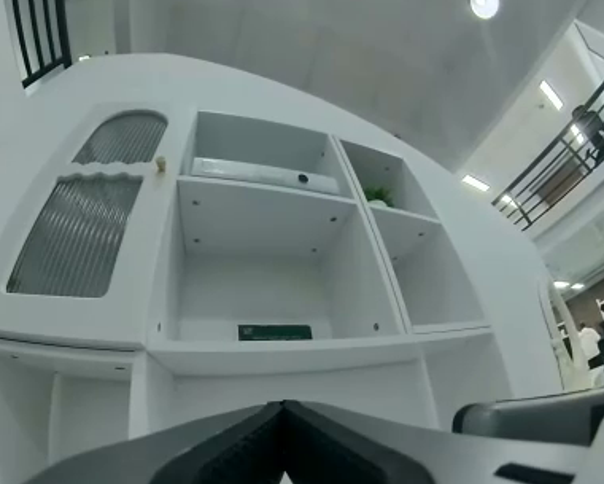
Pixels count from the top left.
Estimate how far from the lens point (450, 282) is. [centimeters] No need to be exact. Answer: roughly 58 centimeters
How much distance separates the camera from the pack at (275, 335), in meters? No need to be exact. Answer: roughly 0.45 meters
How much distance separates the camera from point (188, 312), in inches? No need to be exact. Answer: roughly 19 inches
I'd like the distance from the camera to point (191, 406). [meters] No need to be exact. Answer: roughly 0.37 meters
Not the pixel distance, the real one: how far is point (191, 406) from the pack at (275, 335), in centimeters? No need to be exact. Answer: roughly 23 centimeters
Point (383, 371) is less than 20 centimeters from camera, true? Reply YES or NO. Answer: NO
